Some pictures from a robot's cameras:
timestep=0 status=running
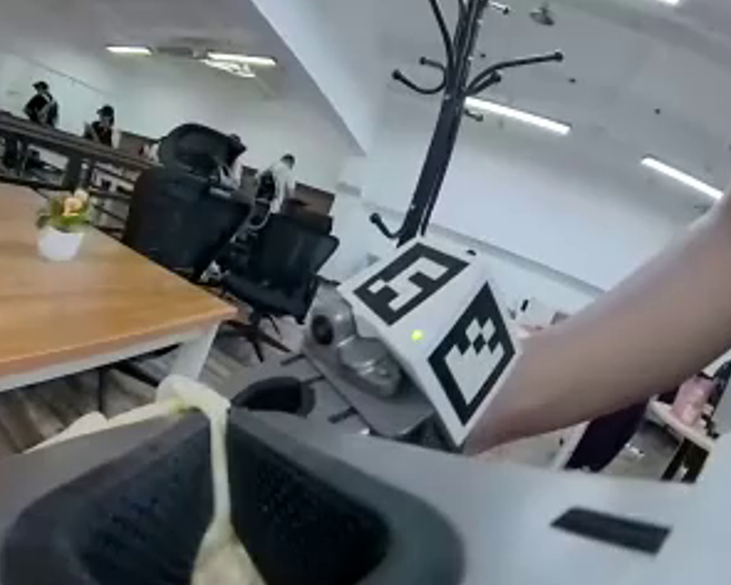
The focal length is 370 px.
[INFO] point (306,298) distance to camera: 2.49 m
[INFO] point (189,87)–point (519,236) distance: 5.33 m
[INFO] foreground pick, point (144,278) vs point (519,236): Point (144,278)
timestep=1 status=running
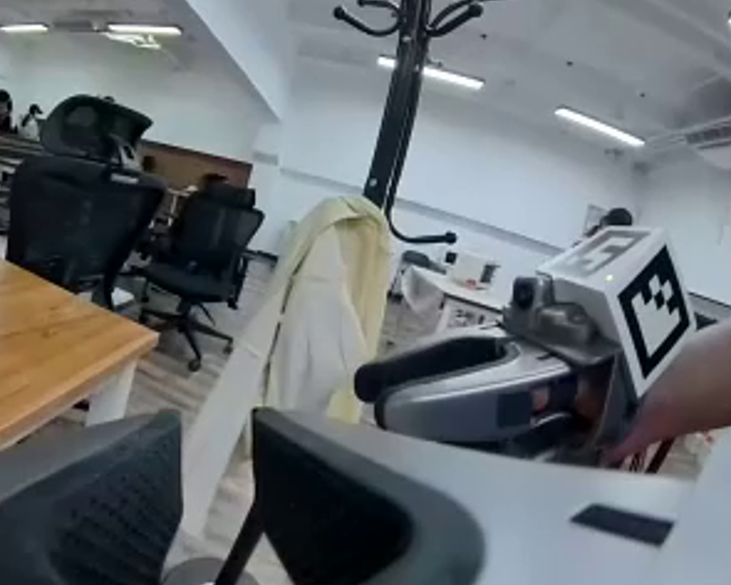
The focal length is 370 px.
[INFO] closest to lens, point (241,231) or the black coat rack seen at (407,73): The black coat rack seen at (407,73)
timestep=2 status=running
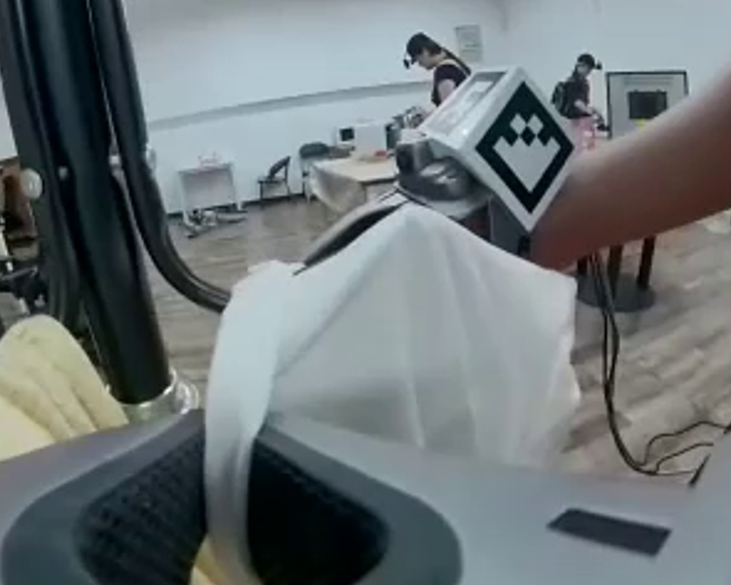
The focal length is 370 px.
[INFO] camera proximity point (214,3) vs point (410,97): Point (214,3)
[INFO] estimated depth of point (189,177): 4.16 m
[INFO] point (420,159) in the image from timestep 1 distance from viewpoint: 5.13 m
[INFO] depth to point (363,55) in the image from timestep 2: 4.33 m
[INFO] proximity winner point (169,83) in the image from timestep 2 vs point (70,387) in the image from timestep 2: Point (70,387) in the image from timestep 2
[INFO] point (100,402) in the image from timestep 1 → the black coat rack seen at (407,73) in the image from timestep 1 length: 0.77 m
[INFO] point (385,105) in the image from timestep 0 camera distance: 5.23 m
